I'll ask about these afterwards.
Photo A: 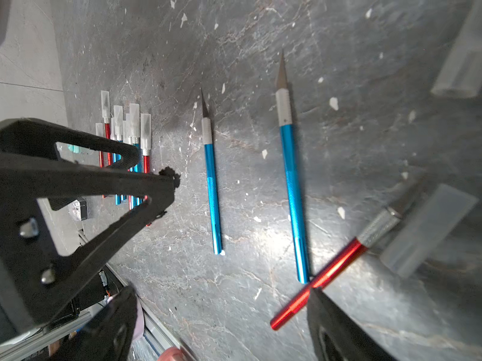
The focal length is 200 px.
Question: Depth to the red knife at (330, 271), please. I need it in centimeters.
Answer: 12.4 cm.

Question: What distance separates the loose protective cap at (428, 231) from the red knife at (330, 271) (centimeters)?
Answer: 5.0 cm.

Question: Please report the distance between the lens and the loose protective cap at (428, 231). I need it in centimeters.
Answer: 9.8 cm.

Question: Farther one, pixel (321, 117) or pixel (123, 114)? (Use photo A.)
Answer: Pixel (123, 114).

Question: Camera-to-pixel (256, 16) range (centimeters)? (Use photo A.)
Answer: 13.8 cm.

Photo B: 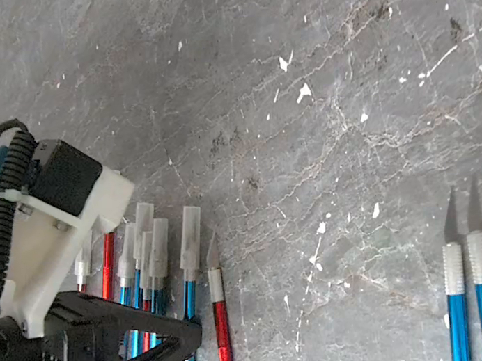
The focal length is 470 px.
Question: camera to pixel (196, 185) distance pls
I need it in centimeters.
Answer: 34.9 cm.

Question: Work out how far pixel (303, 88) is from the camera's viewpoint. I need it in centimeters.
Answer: 27.2 cm.

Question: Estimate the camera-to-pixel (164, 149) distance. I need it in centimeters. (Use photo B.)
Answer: 38.3 cm.

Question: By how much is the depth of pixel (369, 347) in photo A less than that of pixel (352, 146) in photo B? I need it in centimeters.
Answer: 17.8 cm.

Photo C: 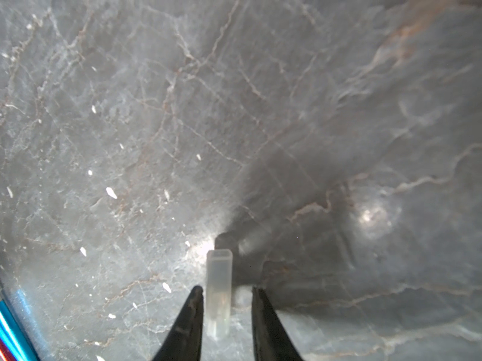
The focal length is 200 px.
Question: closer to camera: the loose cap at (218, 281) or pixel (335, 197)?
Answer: Pixel (335, 197).

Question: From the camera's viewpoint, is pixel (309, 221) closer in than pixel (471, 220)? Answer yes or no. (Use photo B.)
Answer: No.

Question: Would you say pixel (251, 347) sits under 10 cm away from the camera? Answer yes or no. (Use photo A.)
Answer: No.

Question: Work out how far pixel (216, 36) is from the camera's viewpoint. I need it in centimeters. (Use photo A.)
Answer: 16.1 cm.

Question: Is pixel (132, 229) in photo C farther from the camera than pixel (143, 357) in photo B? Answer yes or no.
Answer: No.

